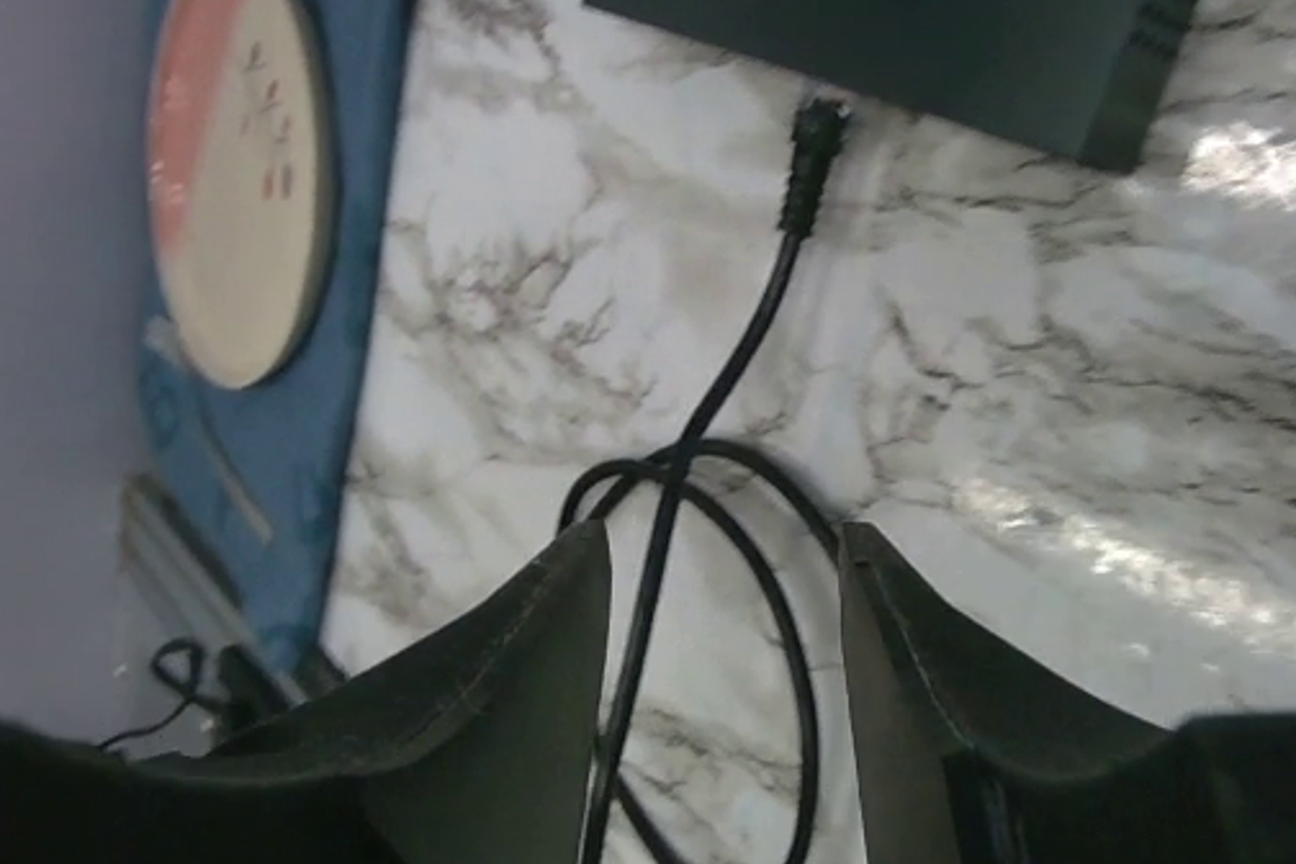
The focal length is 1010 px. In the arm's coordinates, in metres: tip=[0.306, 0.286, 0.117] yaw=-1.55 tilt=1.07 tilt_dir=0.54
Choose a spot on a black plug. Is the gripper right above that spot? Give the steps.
Black plug: at (821, 117)
Spot straight below the gripper: (1038, 496)
Gap right in the picture ~ -0.043 m
Gap up in the picture ~ 0.088 m
Picture right, in the arm's axes = (cos(yaw), sin(yaw)) = (cos(-1.55), sin(-1.55)) = (0.021, -1.000)
Picture up, in the arm's axes = (-sin(yaw), cos(yaw)) = (1.000, 0.021)
Move = gap right * picture right + gap up * picture up = -0.043 * (0.021, -1.000) + 0.088 * (1.000, 0.021) = (0.087, 0.045) m
Goal = tip + move = (0.306, 0.286) + (0.087, 0.045) = (0.393, 0.331) m
Distance to move = sqrt(0.087**2 + 0.045**2) = 0.098 m
Lined up (within 0.02 m)? 0.098 >= 0.02, so no
